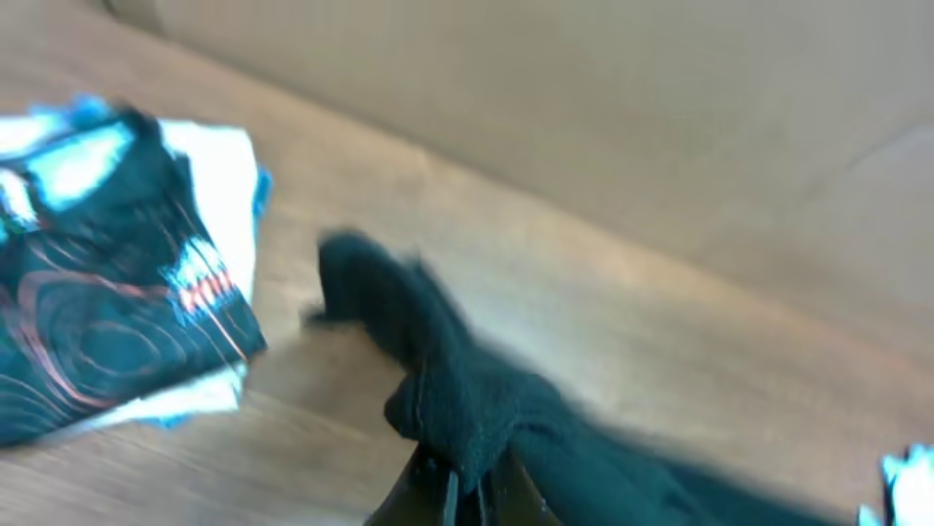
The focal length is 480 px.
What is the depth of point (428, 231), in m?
0.609
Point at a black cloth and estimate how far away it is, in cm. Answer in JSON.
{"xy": [127, 319], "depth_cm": 35.4}
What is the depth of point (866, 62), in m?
0.423
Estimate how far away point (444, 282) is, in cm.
58.4
